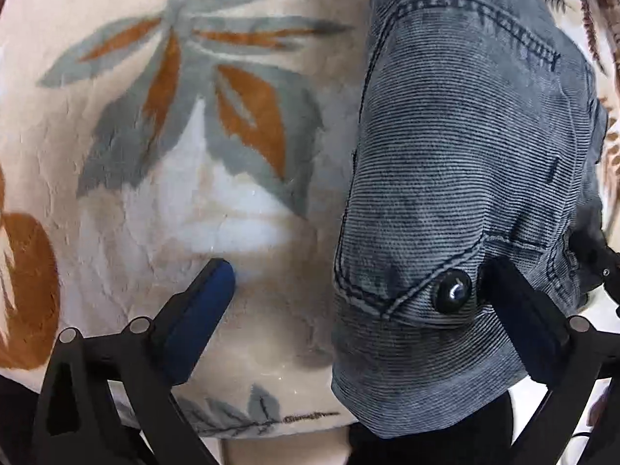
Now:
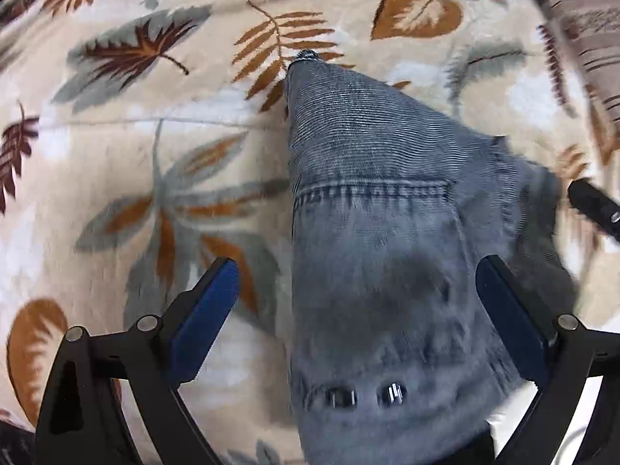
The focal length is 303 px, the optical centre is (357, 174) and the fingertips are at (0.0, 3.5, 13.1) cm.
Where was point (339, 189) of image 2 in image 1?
[469, 2]
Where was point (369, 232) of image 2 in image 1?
[499, 64]
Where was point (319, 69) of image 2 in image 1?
out of view
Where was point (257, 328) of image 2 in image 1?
[280, 203]
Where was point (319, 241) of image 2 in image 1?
[445, 52]
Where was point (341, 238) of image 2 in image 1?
[475, 57]
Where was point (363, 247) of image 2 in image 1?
[495, 78]
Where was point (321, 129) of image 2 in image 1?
out of view
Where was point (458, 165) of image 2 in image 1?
[558, 44]
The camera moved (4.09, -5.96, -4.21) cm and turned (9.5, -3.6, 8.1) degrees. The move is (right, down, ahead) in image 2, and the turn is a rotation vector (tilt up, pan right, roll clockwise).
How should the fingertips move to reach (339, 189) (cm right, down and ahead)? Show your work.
Match in image 1: (469, 2)
Lens distortion: too large to triangulate
Depth ≈ 14.2 cm
Right of the camera = (x - centre x) · depth / focal length = (339 - 357) · 14.2 / 303 = -0.8 cm
Down from the camera = (y - centre y) · depth / focal length = (189 - 174) · 14.2 / 303 = 0.7 cm
From the fingertips = (right, down, depth) - fingertips = (-0.8, 0.7, 14.2) - (0.0, 3.5, 13.1) = (-0.8, -2.8, 1.1) cm
Between the fingers? no
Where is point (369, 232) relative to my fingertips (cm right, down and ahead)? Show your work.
Match in image 1: (499, 64)
Lens distortion: too large to triangulate
Depth ≈ 13.7 cm
Right of the camera = (x - centre x) · depth / focal length = (369 - 357) · 13.7 / 303 = 0.5 cm
Down from the camera = (y - centre y) · depth / focal length = (232 - 174) · 13.7 / 303 = 2.6 cm
From the fingertips = (right, down, depth) - fingertips = (0.5, 2.6, 13.7) - (0.0, 3.5, 13.1) = (0.5, -0.9, 0.6) cm
Between the fingers? maybe
